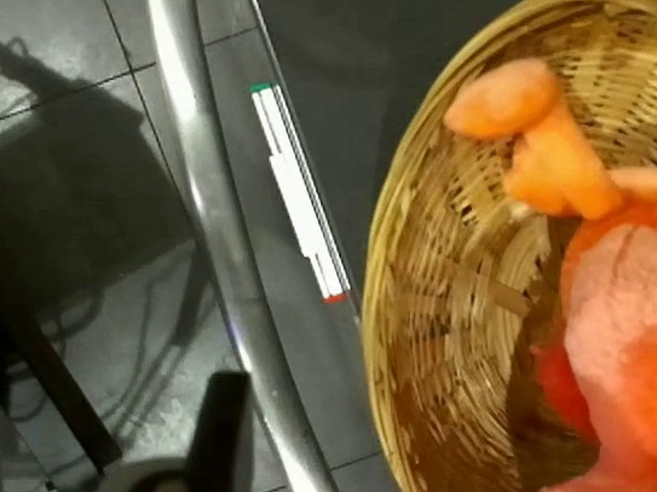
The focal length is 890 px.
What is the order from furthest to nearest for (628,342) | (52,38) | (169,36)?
(52,38) → (169,36) → (628,342)

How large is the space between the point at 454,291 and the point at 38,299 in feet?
3.301

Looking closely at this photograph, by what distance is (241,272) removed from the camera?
0.436 m

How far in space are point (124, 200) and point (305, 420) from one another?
0.840 m

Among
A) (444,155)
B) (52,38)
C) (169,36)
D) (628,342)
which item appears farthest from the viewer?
(52,38)

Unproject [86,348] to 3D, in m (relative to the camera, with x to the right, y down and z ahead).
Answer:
(-0.343, 0.147, 1.252)

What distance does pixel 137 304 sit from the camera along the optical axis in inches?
49.38

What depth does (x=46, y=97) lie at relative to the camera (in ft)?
3.973

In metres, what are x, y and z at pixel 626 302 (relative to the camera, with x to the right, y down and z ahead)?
(0.090, 0.017, 0.268)

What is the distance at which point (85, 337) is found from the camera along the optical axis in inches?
49.26

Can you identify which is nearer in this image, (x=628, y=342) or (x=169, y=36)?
(x=628, y=342)

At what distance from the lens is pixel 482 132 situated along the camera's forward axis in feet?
0.901

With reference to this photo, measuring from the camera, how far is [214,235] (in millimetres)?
432

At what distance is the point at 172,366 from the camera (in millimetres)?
1269

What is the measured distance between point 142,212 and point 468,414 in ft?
3.150

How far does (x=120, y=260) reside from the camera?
1.246m

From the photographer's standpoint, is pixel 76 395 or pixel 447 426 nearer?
pixel 447 426

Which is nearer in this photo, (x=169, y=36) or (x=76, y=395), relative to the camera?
(x=169, y=36)

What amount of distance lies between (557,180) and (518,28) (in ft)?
0.164

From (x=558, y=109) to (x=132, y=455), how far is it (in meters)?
1.113

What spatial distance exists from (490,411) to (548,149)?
0.380 feet

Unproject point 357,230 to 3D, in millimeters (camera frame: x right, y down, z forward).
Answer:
(12, -6, 354)

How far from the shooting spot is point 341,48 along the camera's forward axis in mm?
348
